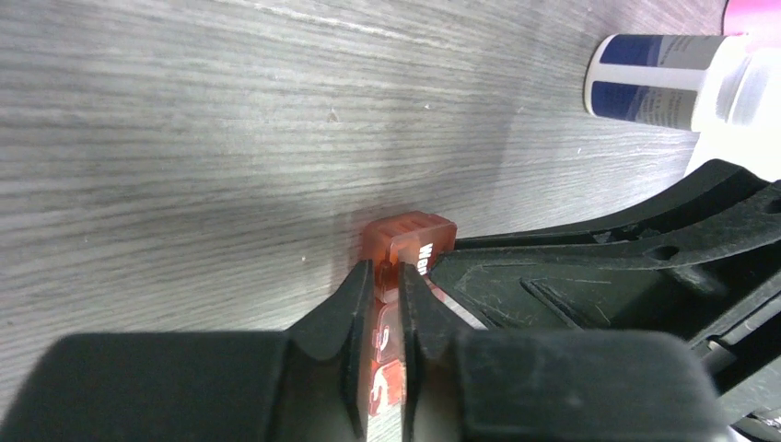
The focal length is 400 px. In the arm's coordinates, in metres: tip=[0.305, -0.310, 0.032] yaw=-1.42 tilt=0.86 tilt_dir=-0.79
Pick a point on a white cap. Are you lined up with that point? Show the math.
White cap: at (755, 110)
Spot straight below the gripper: (381, 270)
Error right in the picture: about 0.192 m
Error up in the picture: about 0.049 m
Picture right, in the arm's axes = (cos(yaw), sin(yaw)) = (cos(-1.42), sin(-1.42)) = (0.150, -0.989)
Picture up, in the arm's axes = (-sin(yaw), cos(yaw)) = (0.989, 0.150)
Move = error right * picture right + error up * picture up = 0.192 * (0.150, -0.989) + 0.049 * (0.989, 0.150) = (0.077, -0.183) m
Goal = tip + move = (0.305, -0.310) + (0.077, -0.183) = (0.382, -0.493) m
Distance to move = sqrt(0.077^2 + (-0.183)^2) = 0.199 m
Lined up (within 0.02 m)? 0.199 >= 0.02, so no
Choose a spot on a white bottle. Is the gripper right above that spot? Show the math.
White bottle: at (681, 82)
Spot straight below the gripper: (381, 270)
Error right in the picture: about 0.181 m
Error up in the picture: about 0.061 m
Picture right, in the arm's axes = (cos(yaw), sin(yaw)) = (cos(-1.42), sin(-1.42)) = (0.150, -0.989)
Picture up, in the arm's axes = (-sin(yaw), cos(yaw)) = (0.989, 0.150)
Move = error right * picture right + error up * picture up = 0.181 * (0.150, -0.989) + 0.061 * (0.989, 0.150) = (0.087, -0.170) m
Goal = tip + move = (0.305, -0.310) + (0.087, -0.170) = (0.392, -0.480) m
Distance to move = sqrt(0.087^2 + (-0.170)^2) = 0.191 m
Lined up (within 0.02 m)? 0.191 >= 0.02, so no
